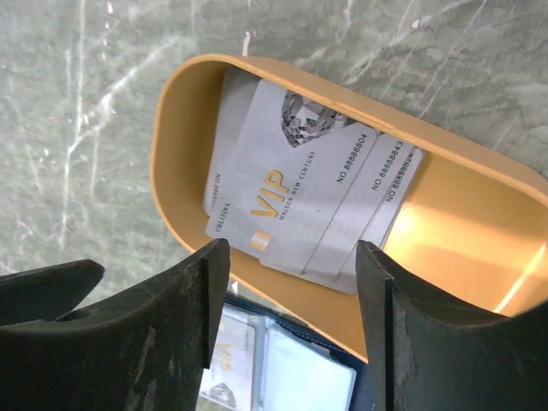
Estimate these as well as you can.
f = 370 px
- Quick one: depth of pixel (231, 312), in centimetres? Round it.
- Estimated at 25 centimetres.
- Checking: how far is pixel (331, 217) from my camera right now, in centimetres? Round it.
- It's roughly 17 centimetres from the lens.
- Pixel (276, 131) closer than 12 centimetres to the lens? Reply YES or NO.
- NO
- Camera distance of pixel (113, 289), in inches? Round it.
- Estimated at 13 inches.
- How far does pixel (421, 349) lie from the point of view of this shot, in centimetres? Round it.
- 6 centimetres from the camera.
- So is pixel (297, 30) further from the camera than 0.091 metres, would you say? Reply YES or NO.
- YES
